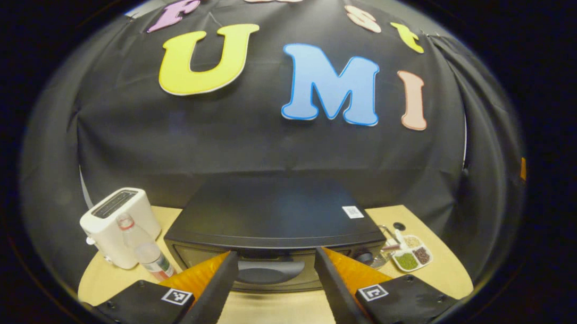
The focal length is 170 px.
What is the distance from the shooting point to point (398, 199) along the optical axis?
27.11 inches

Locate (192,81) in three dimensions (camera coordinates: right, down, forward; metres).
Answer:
(-0.287, -0.297, 0.413)

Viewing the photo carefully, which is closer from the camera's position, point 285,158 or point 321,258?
point 321,258

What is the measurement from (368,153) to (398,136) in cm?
17.6

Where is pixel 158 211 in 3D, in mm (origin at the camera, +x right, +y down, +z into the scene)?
(-511, 210, 501)

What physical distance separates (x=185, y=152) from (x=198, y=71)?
30.9cm

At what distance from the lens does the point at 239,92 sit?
1.514ft

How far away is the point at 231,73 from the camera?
16.97 inches

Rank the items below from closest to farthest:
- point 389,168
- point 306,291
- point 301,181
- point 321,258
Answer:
point 321,258 → point 306,291 → point 301,181 → point 389,168

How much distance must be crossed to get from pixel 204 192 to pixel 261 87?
375 mm

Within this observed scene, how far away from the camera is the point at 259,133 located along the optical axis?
510 mm

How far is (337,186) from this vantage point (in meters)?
0.403

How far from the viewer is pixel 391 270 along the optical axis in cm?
29.4

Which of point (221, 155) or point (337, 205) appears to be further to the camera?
point (221, 155)

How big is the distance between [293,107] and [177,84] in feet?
1.262

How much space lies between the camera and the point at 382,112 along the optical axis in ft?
1.808

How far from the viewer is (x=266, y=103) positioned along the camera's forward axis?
0.487 m

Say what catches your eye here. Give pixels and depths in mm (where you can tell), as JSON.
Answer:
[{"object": "small bottle", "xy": [153, 258], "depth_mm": 177}, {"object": "white toaster", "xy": [117, 226]}, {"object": "black electric oven", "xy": [270, 216], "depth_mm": 260}]
